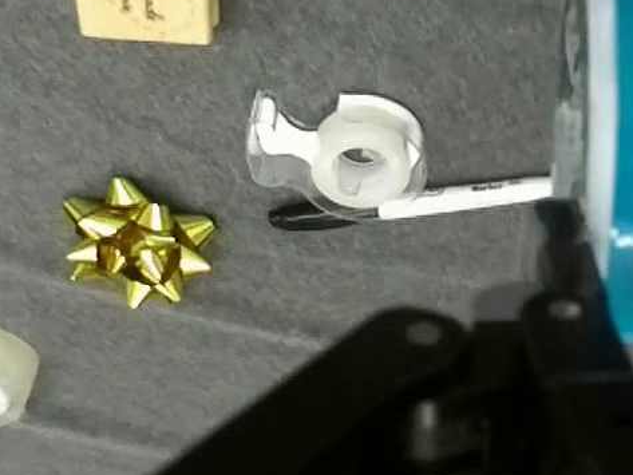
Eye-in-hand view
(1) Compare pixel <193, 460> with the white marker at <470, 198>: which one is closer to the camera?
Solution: I'd say pixel <193, 460>.
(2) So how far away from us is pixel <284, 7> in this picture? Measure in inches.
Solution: The camera is 16.0 inches from pixel <284, 7>.
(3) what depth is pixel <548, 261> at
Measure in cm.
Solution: Estimated at 14.6 centimeters.
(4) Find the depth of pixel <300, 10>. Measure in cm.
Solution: I'd estimate 40.8 centimeters.
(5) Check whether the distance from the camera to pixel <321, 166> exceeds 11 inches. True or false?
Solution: True.
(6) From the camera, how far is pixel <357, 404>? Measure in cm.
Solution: Around 10.7 centimeters.
